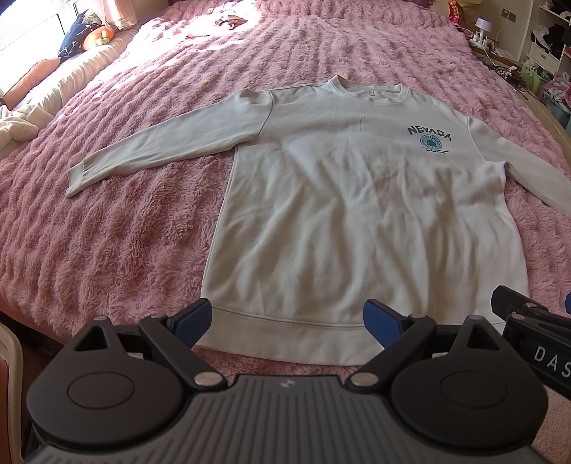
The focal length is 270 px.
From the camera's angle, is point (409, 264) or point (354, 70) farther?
point (354, 70)

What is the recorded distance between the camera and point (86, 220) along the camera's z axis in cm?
39.2

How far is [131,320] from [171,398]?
1.034 ft

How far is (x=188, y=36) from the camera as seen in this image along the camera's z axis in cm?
106.4

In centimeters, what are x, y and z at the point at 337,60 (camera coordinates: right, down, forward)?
(16.2, -56.1, 69.8)

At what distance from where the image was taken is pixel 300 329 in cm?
29.3

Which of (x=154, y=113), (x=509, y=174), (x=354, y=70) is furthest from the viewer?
(x=354, y=70)

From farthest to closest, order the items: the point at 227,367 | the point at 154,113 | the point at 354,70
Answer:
1. the point at 354,70
2. the point at 154,113
3. the point at 227,367

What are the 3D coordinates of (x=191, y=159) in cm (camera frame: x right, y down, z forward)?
(-17.6, -14.7, 46.2)

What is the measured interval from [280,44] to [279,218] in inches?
33.19

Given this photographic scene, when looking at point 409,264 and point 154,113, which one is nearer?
point 409,264

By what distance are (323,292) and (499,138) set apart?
0.592 m

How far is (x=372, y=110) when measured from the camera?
50.4cm

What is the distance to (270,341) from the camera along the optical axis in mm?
286

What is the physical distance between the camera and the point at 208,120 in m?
0.522

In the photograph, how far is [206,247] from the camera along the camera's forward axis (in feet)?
1.172

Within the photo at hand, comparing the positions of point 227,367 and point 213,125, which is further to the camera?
point 213,125

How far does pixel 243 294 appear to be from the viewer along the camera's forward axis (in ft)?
1.039

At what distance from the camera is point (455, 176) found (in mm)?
398

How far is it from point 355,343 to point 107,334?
0.266m

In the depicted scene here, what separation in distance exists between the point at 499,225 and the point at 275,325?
389 mm

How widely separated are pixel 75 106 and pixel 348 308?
117.9 cm

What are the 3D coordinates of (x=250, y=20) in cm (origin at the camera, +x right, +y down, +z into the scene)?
(-20.8, -127.7, 117.1)
